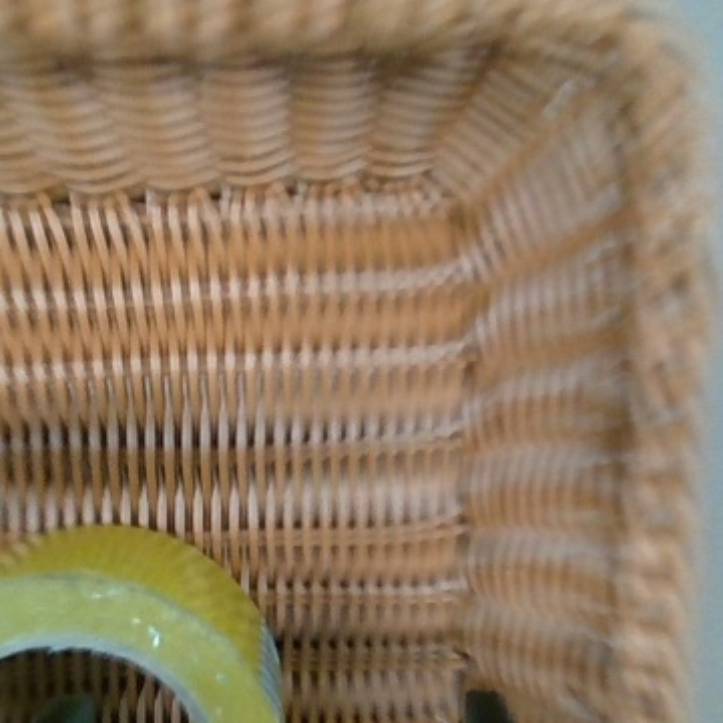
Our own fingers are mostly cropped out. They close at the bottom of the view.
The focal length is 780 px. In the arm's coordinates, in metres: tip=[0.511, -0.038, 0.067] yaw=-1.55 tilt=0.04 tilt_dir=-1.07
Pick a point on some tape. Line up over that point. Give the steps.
Tape: pixel (133, 595)
Where the gripper would land: (278, 692)
Gap right in the image ≈ -0.030 m
Gap up in the image ≈ 0.025 m
Image right, in the arm's axes = (cos(yaw), sin(yaw)) = (cos(-1.55), sin(-1.55)) = (0.021, -1.000)
Image up, in the arm's axes = (-sin(yaw), cos(yaw)) = (1.000, 0.021)
Move = gap right · image right + gap up · image up = -0.030 · (0.021, -1.000) + 0.025 · (1.000, 0.021) = (0.024, 0.031) m
Goal = tip + move = (0.511, -0.038) + (0.024, 0.031) = (0.535, -0.007) m
Length of the move = √(0.024² + 0.031²) = 0.039 m
Lined up before the move (within 0.02 m)? 0.039 ≥ 0.02, so no
